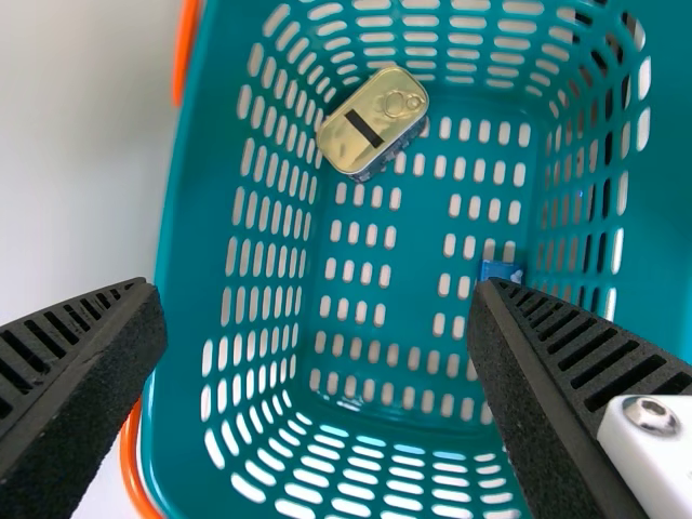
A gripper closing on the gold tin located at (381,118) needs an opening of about 63 millimetres.
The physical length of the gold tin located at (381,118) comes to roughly 101 millimetres.
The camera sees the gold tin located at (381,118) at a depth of 365 millimetres.
